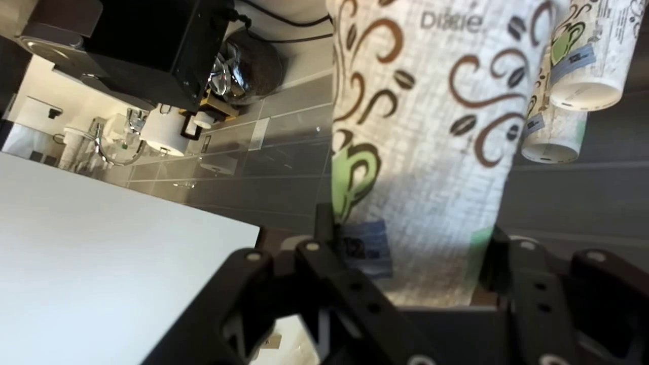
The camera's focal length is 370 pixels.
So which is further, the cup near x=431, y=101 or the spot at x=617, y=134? The spot at x=617, y=134
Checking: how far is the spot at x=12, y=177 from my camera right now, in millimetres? ~317 mm
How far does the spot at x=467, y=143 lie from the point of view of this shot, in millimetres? ~111 mm
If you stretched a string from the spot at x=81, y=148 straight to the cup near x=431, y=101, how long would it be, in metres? ~3.979 m
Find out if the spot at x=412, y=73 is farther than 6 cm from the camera Yep
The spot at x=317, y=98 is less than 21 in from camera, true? Nope
